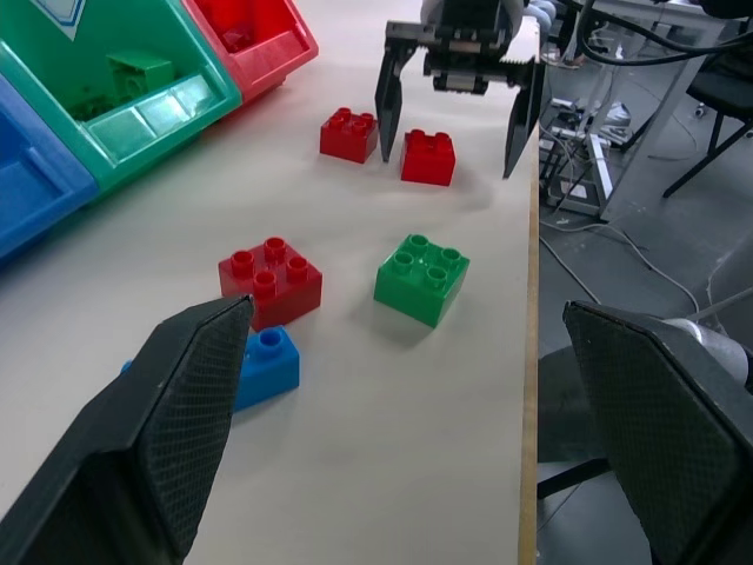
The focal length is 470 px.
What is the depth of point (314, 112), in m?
0.360
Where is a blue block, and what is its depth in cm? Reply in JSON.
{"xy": [271, 371], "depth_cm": 16.2}
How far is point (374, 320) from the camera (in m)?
0.206
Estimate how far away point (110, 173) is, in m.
0.215
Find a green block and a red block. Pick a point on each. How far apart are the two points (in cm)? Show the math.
Green block: at (419, 279), depth ≈ 20.6 cm
Red block: at (284, 283), depth ≈ 19.6 cm
Offset across the image ≈ 5.8 cm
Depth offset = 20.6 - 19.6 = 1.0 cm
Straight-line distance = √(offset across the image² + depth offset²) = √(5.8² + 1.0²) = 5.9 cm
